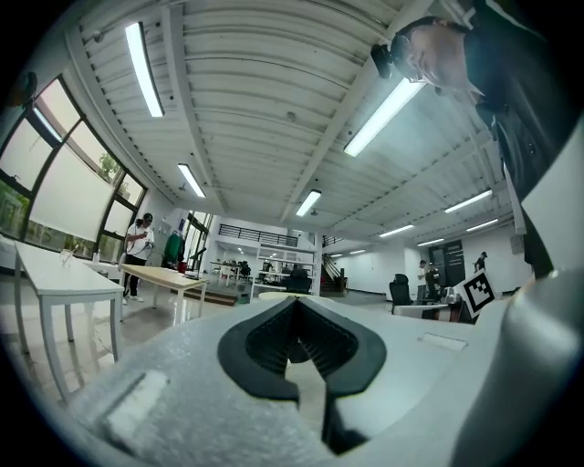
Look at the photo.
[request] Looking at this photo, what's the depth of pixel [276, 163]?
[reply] It's about 2.321 m away.
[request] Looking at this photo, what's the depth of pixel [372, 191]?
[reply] It's about 2.722 m away.
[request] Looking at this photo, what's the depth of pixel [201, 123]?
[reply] It's about 1.497 m away.
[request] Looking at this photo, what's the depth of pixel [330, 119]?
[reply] It's about 1.429 m away.
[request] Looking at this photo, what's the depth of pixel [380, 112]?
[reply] It's about 0.933 m away.
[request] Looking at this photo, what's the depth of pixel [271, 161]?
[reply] It's about 2.283 m away.
